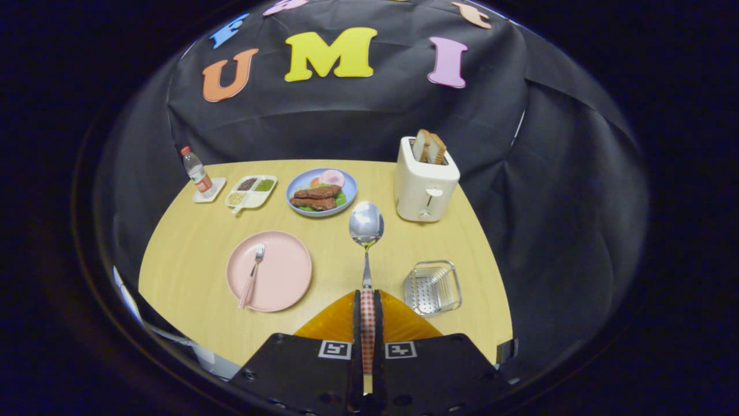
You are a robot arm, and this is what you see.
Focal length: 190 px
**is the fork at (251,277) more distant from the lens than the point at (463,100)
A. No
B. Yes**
A. No

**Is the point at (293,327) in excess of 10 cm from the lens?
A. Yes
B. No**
A. Yes

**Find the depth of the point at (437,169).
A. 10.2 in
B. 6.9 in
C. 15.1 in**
C. 15.1 in

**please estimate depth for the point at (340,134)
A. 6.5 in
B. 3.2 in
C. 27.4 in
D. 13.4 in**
C. 27.4 in

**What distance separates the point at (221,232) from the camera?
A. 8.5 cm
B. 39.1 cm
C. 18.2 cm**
B. 39.1 cm

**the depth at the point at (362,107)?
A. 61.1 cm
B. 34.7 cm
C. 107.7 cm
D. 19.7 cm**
A. 61.1 cm

